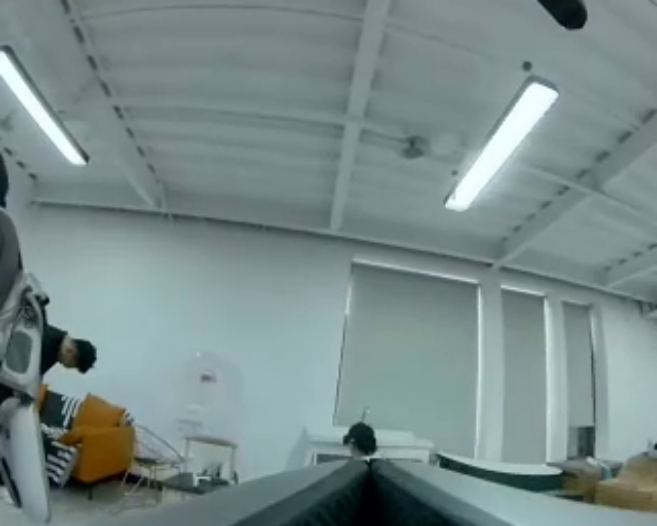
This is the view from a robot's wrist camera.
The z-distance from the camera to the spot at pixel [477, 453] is 2.95 metres.
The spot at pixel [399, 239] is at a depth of 3.54 metres.
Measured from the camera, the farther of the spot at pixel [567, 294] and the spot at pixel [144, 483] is the spot at pixel [567, 294].
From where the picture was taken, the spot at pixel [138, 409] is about 3.00 metres away.
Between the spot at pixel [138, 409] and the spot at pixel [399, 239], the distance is 3.53 metres.
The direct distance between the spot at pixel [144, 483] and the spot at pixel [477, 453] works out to 3.72 metres.
